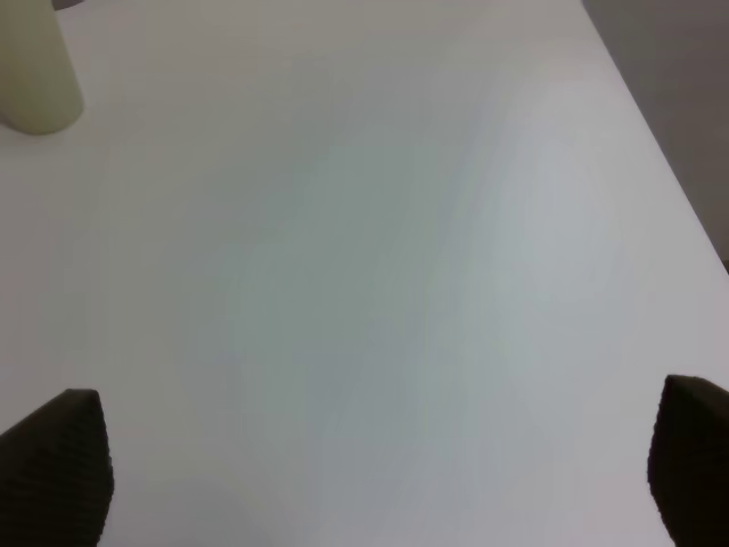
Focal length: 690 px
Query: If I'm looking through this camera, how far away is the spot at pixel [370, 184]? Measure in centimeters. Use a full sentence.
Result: The range from the camera to the spot at pixel [370, 184] is 50 centimeters.
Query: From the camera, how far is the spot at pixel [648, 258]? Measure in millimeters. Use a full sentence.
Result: The distance between the lens and the spot at pixel [648, 258] is 464 millimeters.
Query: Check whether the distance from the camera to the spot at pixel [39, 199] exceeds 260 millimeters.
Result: yes
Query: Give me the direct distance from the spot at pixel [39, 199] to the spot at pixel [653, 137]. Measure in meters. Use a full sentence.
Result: The spot at pixel [39, 199] and the spot at pixel [653, 137] are 0.45 meters apart.
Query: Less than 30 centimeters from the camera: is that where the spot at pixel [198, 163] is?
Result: no
